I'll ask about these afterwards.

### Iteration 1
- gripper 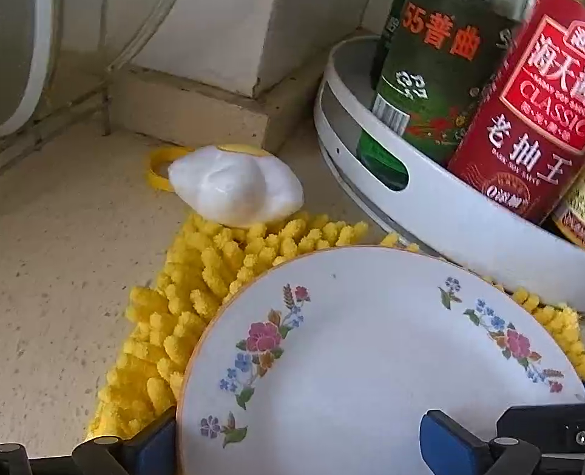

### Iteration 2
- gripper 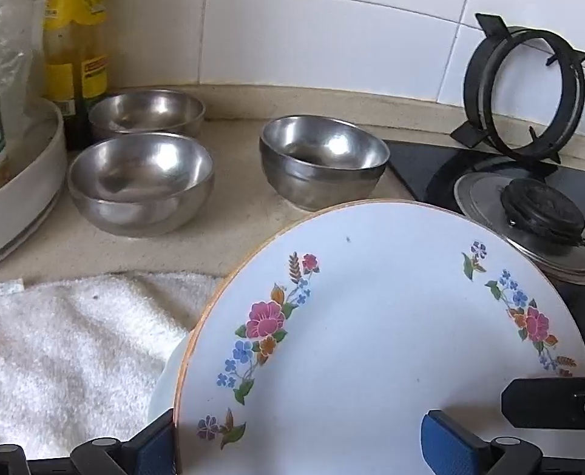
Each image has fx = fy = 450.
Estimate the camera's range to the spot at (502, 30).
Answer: approx. 0.494 m
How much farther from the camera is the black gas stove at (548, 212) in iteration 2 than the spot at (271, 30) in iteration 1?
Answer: 0.176 m
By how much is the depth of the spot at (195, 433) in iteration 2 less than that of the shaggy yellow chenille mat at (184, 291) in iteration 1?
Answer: 0.054 m
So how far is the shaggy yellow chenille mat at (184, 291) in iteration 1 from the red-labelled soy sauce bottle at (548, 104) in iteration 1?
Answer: approx. 0.176 m
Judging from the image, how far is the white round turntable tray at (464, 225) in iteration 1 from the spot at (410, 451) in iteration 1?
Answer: approx. 0.124 m
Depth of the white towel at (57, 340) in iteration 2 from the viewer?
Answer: approx. 0.244 m
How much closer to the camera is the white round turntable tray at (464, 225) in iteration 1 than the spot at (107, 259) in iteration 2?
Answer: 0.097 m
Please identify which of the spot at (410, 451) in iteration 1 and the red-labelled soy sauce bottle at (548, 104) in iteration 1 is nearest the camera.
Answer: the spot at (410, 451) in iteration 1
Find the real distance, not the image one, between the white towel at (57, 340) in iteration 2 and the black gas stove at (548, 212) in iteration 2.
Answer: approx. 0.453 m
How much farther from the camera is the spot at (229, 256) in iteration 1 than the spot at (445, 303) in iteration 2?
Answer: 0.032 m
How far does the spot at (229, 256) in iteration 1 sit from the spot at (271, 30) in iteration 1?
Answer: approx. 0.140 m
